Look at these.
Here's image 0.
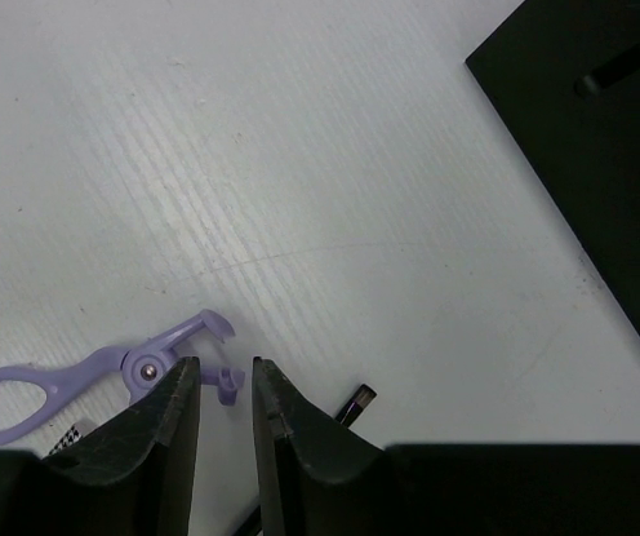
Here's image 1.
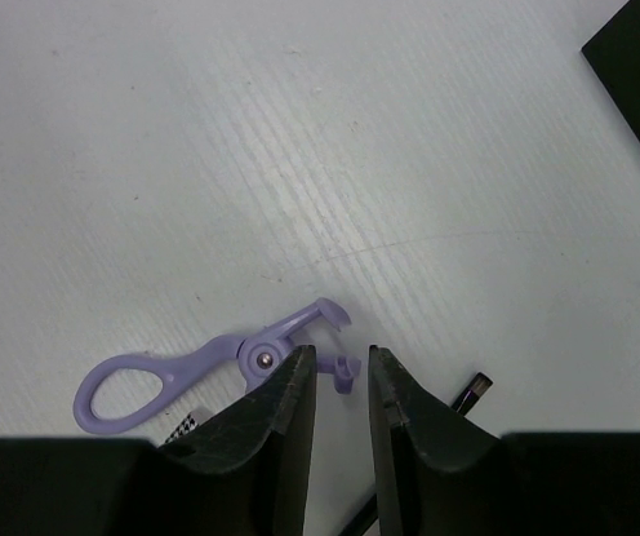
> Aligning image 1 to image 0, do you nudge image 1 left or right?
Left
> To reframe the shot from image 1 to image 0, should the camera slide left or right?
Right
